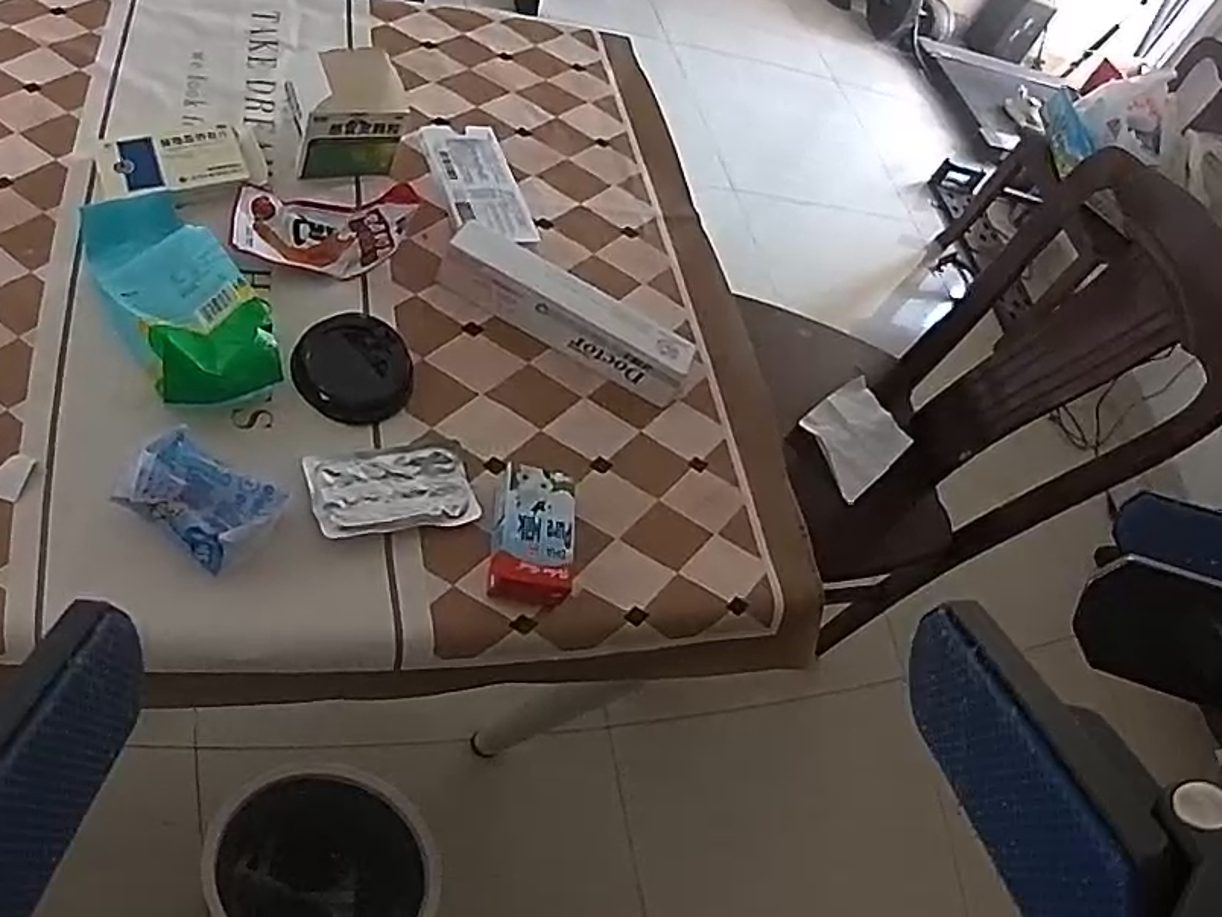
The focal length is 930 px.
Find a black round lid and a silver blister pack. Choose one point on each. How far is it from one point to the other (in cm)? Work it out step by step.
Black round lid: at (351, 367), depth ≈ 66.2 cm
Silver blister pack: at (389, 491), depth ≈ 61.9 cm
Gap in the image plane ≈ 8.9 cm
Depth gap = 66.2 - 61.9 = 4.3 cm
Straight-line distance = sqrt(gap in the image plane^2 + depth gap^2) = sqrt(8.9^2 + 4.3^2) = 9.9 cm
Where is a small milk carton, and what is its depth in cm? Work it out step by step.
Pixel: (534, 534)
Opposite edges: (529, 605), (537, 468)
Apparent span = sqrt((537 - 529)^2 + (605 - 468)^2) = 137 px
Actual span ≈ 9.3 cm
Depth = focal length * actual span / apparent span = 930 * 9.3 / 137 = 63.1 cm
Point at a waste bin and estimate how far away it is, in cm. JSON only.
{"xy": [321, 876], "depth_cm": 98.6}
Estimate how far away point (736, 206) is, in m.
2.212
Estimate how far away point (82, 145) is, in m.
0.718
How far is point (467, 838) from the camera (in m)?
1.149
